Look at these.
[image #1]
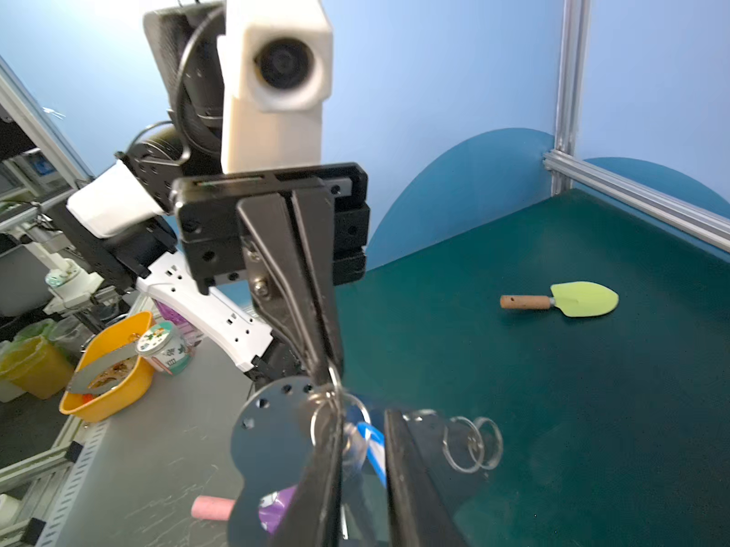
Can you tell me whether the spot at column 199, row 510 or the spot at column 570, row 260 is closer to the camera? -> spot at column 199, row 510
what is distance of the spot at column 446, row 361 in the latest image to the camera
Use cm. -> 55.0
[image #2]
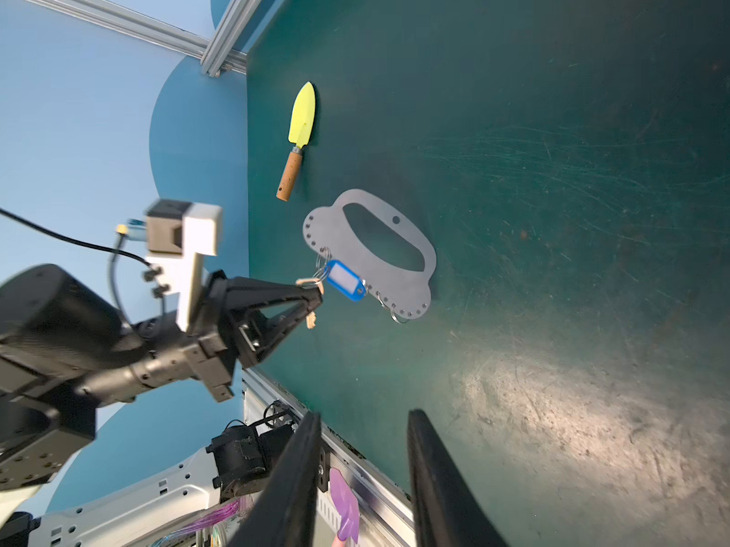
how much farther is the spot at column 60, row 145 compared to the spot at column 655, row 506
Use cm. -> 35.7
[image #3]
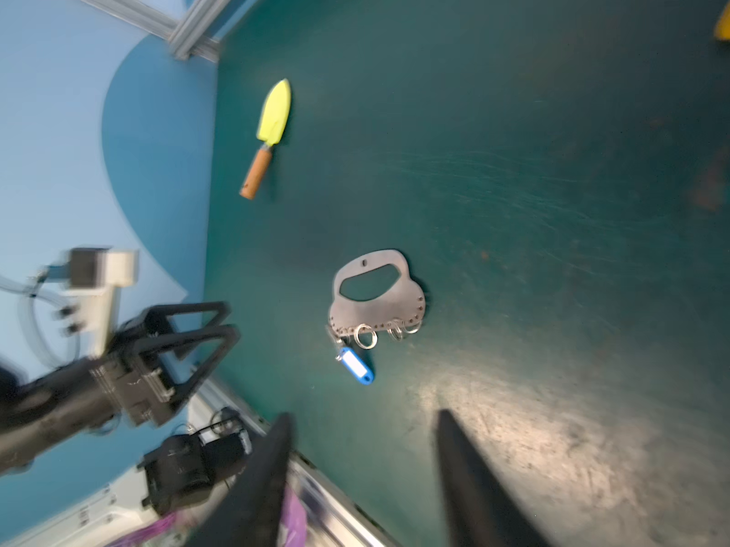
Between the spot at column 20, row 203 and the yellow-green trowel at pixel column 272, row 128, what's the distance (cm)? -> 47.3
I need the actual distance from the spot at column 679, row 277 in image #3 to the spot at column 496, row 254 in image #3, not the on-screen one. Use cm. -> 10.9
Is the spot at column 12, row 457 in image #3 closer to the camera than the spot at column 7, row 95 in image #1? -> Yes.
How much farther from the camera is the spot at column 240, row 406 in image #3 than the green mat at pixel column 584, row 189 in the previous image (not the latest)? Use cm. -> 36.4
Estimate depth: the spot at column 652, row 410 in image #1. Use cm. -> 42.1
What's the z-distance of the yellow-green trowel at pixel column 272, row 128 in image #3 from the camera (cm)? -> 50.0
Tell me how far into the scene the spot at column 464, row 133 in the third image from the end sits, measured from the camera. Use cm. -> 69.9
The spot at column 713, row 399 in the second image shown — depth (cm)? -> 18.5
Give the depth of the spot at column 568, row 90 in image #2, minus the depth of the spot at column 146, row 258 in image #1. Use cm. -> -17.0
